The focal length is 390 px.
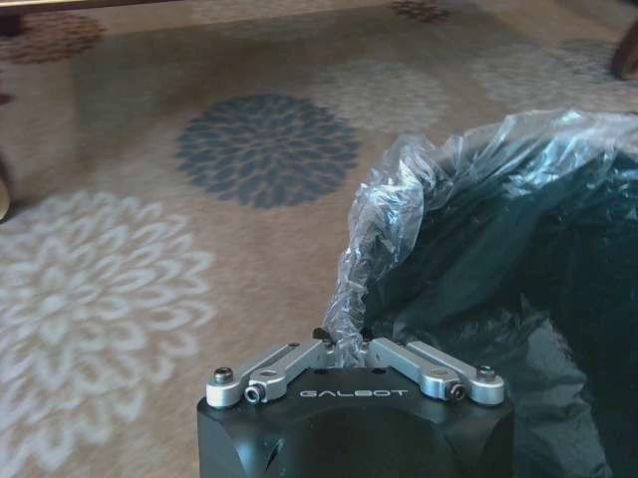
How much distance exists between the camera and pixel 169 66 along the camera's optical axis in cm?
99.8

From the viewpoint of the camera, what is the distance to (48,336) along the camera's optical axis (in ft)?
1.76

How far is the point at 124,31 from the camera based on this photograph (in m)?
1.10

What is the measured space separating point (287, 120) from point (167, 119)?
26.2 centimetres

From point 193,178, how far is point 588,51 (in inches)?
50.21

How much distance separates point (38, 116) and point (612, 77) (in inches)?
58.58

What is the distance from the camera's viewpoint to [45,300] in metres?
0.57

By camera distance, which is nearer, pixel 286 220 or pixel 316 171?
pixel 286 220

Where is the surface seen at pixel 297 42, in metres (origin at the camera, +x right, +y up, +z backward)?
(-0.066, 0.584, -1.128)

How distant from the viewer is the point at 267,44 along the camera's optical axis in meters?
1.11

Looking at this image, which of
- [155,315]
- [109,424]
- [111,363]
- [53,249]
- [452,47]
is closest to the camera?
[109,424]

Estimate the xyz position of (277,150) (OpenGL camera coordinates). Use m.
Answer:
(-0.089, 0.196, -0.818)

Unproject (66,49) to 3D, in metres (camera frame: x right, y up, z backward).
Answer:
(-0.664, 0.512, -1.019)

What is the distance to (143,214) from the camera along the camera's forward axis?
68.6 centimetres

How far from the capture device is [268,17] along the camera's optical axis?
1221 mm

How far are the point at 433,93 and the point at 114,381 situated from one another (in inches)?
36.86

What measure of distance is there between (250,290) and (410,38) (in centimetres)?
99.2

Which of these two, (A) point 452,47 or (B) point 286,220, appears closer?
(B) point 286,220

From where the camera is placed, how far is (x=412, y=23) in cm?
126.5

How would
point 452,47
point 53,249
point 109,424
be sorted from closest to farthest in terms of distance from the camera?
point 109,424
point 53,249
point 452,47

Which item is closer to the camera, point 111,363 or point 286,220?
point 111,363

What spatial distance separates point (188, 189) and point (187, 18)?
750 mm

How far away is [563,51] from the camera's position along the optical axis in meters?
1.21
